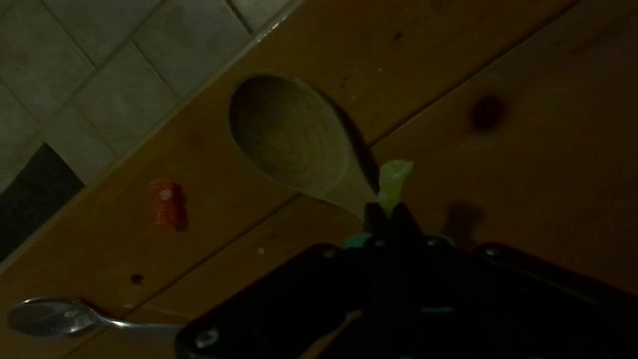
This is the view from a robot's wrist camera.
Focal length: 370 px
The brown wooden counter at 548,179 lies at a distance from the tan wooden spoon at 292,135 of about 5.4 inches.
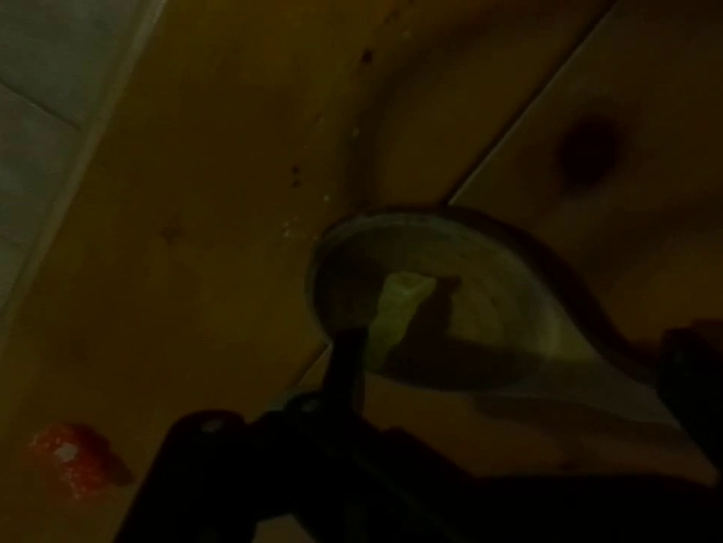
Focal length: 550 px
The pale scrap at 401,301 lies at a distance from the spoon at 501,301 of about 1.1 inches.
